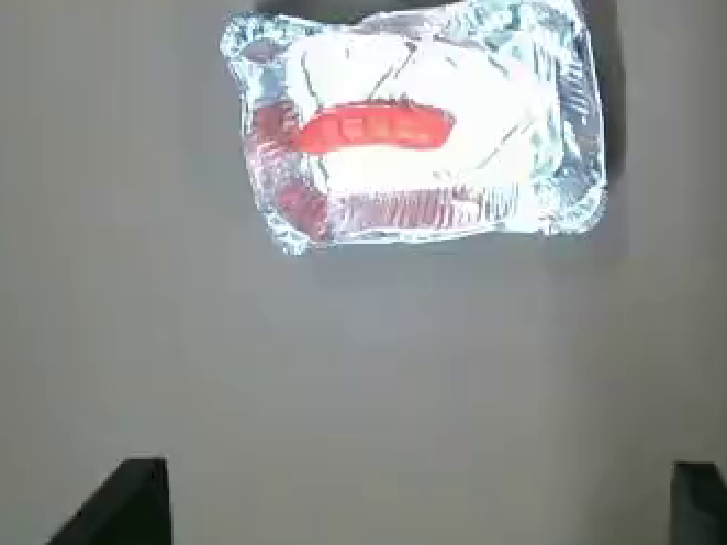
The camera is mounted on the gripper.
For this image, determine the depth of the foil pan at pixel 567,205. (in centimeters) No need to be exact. 53
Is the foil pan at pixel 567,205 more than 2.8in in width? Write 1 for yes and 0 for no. 1
